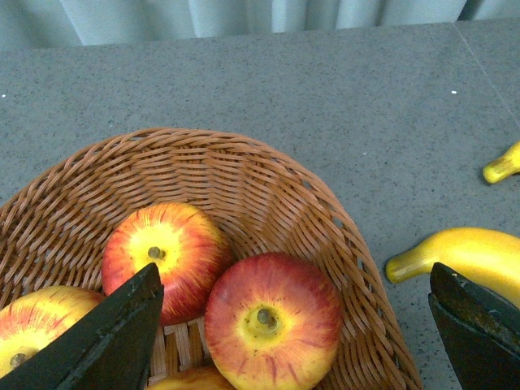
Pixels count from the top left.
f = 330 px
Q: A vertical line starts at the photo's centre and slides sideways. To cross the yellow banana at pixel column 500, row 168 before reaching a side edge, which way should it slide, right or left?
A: right
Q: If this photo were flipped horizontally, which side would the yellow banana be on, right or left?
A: left
